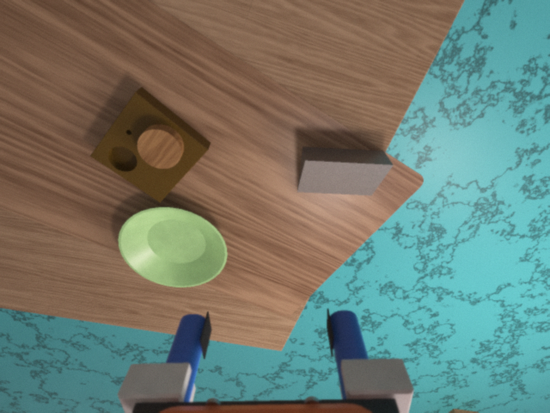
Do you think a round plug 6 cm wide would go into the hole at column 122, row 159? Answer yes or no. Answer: no
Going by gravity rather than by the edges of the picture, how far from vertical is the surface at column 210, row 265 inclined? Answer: 58°
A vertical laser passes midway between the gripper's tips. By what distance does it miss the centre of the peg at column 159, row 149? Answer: 11 cm
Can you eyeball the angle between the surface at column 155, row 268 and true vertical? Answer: 58°
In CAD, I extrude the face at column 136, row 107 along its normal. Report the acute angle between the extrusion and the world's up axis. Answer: 0°
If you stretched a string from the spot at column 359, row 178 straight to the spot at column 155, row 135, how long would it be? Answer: 23 cm
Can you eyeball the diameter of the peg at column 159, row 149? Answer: 4 cm
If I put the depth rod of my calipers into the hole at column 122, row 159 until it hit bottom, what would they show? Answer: 1 cm
